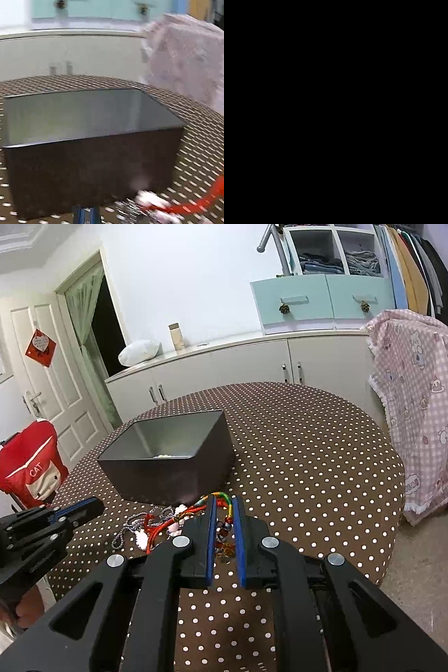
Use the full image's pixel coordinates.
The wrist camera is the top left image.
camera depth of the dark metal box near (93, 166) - 16 cm
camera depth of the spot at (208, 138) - 31 cm
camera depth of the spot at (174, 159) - 19 cm
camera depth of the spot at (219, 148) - 29 cm
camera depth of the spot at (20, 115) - 19 cm
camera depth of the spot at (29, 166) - 14 cm
